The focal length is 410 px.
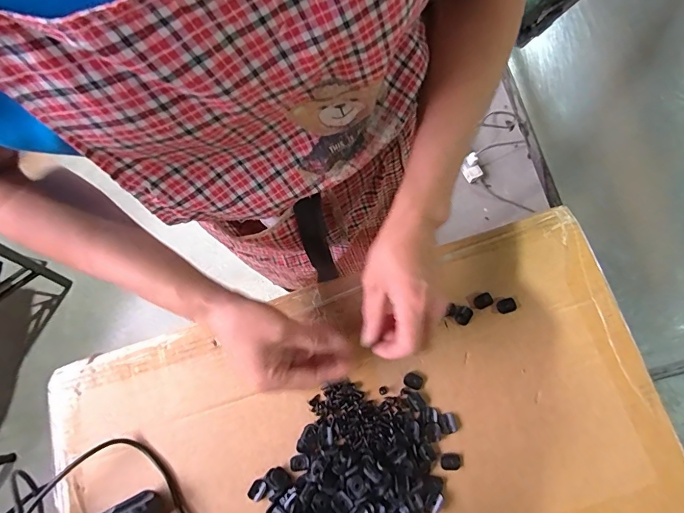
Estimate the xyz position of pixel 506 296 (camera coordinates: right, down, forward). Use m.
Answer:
(0.178, 0.043, 0.426)

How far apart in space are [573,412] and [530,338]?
8.3cm

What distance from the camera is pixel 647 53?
634mm

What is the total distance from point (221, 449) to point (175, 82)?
14.11 inches

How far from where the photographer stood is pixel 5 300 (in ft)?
4.219

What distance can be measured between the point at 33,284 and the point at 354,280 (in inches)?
50.83

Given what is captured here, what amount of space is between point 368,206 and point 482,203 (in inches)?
39.04

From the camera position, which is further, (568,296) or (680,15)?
(680,15)

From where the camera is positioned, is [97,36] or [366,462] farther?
[366,462]

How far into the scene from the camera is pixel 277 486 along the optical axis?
1.329ft

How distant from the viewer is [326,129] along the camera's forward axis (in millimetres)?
307

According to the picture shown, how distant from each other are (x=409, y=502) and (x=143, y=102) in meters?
0.393

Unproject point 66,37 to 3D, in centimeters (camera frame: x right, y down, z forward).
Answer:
(-11.1, -8.9, 17.8)

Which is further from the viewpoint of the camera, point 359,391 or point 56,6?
point 359,391

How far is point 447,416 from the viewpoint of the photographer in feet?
1.335

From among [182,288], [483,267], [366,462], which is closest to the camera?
[182,288]

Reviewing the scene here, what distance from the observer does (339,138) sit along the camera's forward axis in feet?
1.024

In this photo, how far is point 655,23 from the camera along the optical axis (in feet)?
2.070

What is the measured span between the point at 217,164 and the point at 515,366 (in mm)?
342

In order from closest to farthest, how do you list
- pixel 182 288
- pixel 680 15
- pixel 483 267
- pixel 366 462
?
pixel 182 288 → pixel 366 462 → pixel 483 267 → pixel 680 15

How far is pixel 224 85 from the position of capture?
0.216m

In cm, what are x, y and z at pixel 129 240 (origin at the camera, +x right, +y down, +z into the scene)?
(-17.8, -1.3, 36.5)

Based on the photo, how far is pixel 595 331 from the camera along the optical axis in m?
0.410
